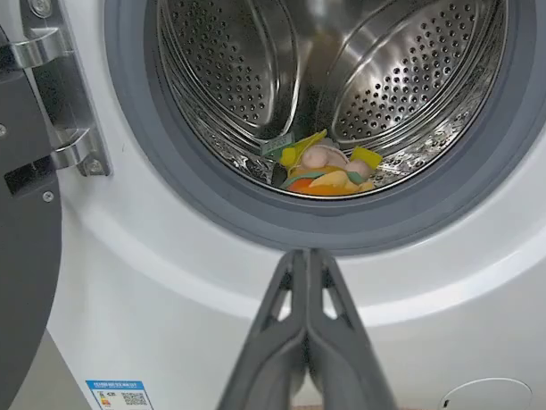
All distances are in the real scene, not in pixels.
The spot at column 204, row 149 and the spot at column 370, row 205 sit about 7.0 inches from each other.
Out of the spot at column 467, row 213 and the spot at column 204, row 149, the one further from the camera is the spot at column 204, row 149.
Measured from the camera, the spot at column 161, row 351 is 19.1 inches away.
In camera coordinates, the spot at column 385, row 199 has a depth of 17.3 inches.
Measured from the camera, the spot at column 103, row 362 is 19.8 inches away.
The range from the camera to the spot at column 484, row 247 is 15.6 inches.
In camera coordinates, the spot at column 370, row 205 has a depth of 17.5 inches.
